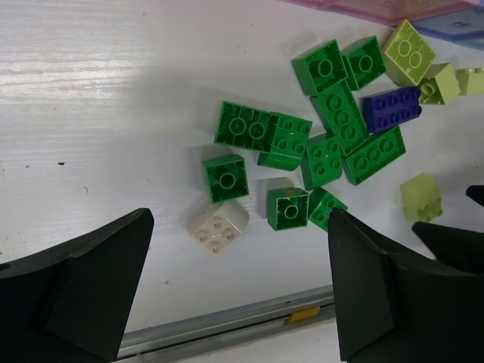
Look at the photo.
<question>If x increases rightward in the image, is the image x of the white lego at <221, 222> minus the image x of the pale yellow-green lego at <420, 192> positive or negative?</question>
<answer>negative</answer>
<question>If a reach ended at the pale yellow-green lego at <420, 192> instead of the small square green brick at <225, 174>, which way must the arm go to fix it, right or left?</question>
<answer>left</answer>
